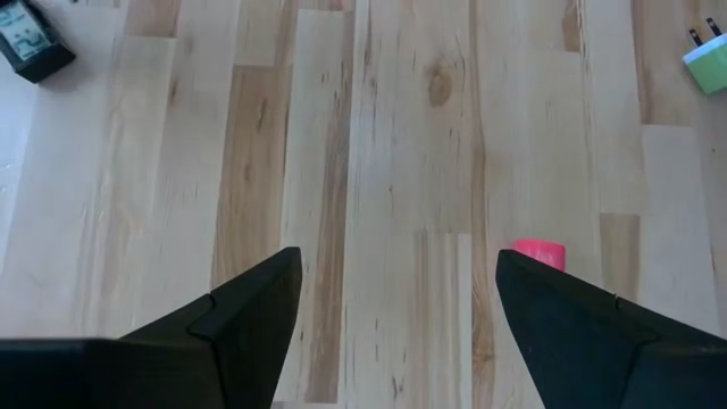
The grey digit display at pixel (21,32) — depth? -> About 253 millimeters.
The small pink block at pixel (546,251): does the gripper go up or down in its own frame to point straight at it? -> Down.
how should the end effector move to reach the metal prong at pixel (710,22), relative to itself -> 254 millimeters right, then 93 millimeters up, then 218 millimeters forward.
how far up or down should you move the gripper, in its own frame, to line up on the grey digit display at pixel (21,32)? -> 83 millimeters up.
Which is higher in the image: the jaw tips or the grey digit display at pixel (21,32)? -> The grey digit display at pixel (21,32).
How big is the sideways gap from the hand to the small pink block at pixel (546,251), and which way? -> 102 millimeters right.
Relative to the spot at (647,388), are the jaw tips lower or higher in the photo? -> Higher.
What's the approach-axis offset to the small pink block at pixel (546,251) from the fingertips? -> About 109 millimeters.
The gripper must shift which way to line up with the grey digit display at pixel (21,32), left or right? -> Left.
